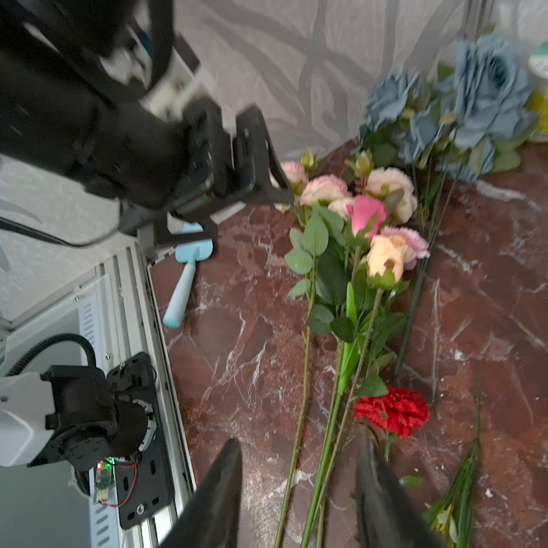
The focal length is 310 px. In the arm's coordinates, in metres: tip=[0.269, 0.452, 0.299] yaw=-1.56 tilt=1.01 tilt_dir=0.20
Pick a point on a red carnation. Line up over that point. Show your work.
Red carnation: at (396, 412)
Where the gripper would land: (374, 462)
Gap right in the image: about 0.029 m
Gap up in the image: about 0.040 m
Image right, in the arm's axes = (cos(yaw), sin(yaw)) = (cos(-1.56), sin(-1.56)) = (0.011, -1.000)
Image up, in the arm's axes = (-sin(yaw), cos(yaw)) = (1.000, 0.011)
Move = gap right * image right + gap up * image up = 0.029 * (0.011, -1.000) + 0.040 * (1.000, 0.011) = (0.040, -0.029) m
Goal = tip + move = (0.269, 0.452) + (0.040, -0.029) = (0.309, 0.423) m
Distance to move = sqrt(0.040^2 + (-0.029)^2) = 0.049 m
Lined up before the move (within 0.02 m)? 0.049 >= 0.02, so no
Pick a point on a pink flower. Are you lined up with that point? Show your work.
Pink flower: at (368, 208)
Where the gripper would land: (374, 462)
Gap right in the image: about 0.030 m
Gap up in the image: about 0.253 m
Image right, in the arm's axes = (cos(yaw), sin(yaw)) = (cos(-1.56), sin(-1.56)) = (0.011, -1.000)
Image up, in the arm's axes = (-sin(yaw), cos(yaw)) = (1.000, 0.011)
Move = gap right * image right + gap up * image up = 0.030 * (0.011, -1.000) + 0.253 * (1.000, 0.011) = (0.253, -0.027) m
Goal = tip + move = (0.269, 0.452) + (0.253, -0.027) = (0.522, 0.425) m
Distance to move = sqrt(0.253^2 + (-0.027)^2) = 0.254 m
Lined up (within 0.02 m)? 0.254 >= 0.02, so no
